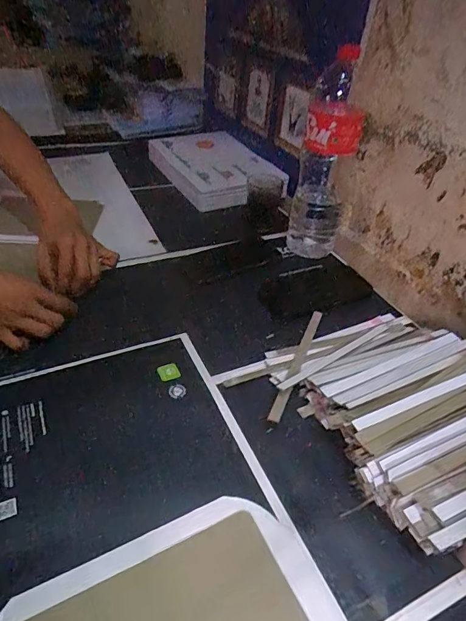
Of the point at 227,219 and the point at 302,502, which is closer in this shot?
the point at 302,502

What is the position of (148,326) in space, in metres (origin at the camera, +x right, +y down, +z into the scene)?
(-0.141, 0.027, 0.692)

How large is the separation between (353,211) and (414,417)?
0.440 metres

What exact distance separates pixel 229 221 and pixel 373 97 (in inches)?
14.16

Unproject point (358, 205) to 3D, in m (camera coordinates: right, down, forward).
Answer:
(0.223, -0.187, 0.736)

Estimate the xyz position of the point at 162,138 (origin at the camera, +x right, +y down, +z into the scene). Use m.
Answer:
(-0.181, -0.443, 1.063)

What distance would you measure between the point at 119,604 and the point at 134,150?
101.6 cm

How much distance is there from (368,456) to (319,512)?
7.1cm

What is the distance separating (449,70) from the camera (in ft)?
1.789

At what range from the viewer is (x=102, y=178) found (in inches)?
39.82

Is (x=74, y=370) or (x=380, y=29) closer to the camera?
(x=74, y=370)

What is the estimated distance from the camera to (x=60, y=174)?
1.009 metres

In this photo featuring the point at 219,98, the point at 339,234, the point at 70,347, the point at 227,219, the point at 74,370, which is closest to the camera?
the point at 74,370

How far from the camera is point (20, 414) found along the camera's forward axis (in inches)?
17.85

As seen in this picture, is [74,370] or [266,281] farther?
[266,281]

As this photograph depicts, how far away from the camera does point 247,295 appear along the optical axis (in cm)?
75.2

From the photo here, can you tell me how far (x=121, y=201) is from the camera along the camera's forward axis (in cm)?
96.9

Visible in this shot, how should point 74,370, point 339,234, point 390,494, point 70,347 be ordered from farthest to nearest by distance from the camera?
point 339,234, point 70,347, point 74,370, point 390,494

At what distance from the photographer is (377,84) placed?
652 millimetres

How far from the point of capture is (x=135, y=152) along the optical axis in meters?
1.091

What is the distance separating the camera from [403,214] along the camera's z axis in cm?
67.1

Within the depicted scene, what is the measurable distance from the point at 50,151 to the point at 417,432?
3.287 feet

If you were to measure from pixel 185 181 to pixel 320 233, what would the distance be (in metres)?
0.434
